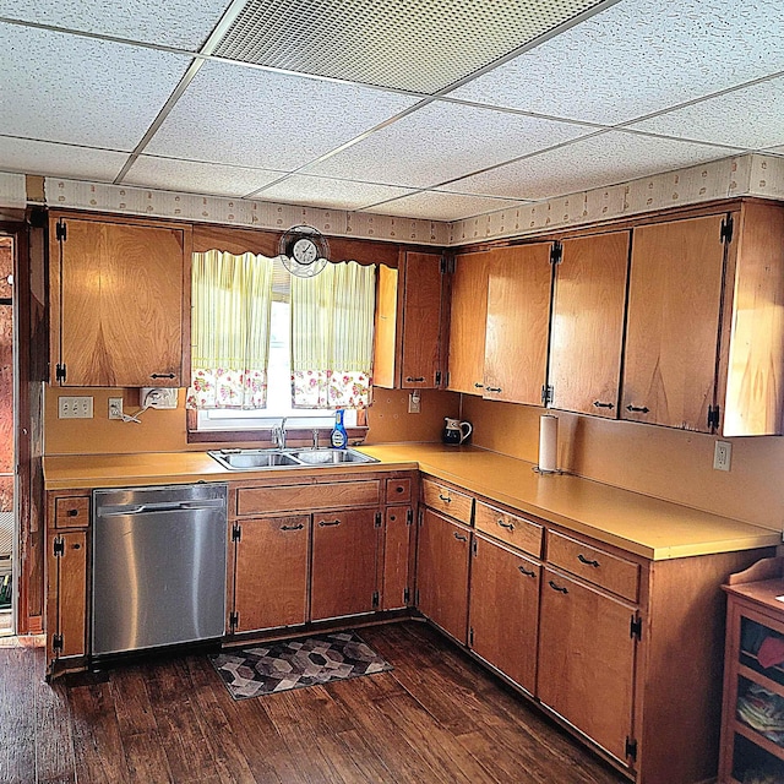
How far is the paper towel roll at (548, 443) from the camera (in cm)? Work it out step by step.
Endpoints: (549, 413), (547, 473)
Real span ~ 30.6 cm
Apparent span = sqrt((549 - 547)**2 + (473 - 413)**2) = 60 px
Focal length ~ 790 px
Depth = focal length * real span / apparent span = 790 * 30.6 / 60 = 402.9 cm
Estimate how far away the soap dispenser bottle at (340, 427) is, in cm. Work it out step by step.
Endpoints: (339, 408), (339, 449)
Real span ~ 23.8 cm
Apparent span = 449 - 408 = 41 px
Depth = focal length * real span / apparent span = 790 * 23.8 / 41 = 458.6 cm
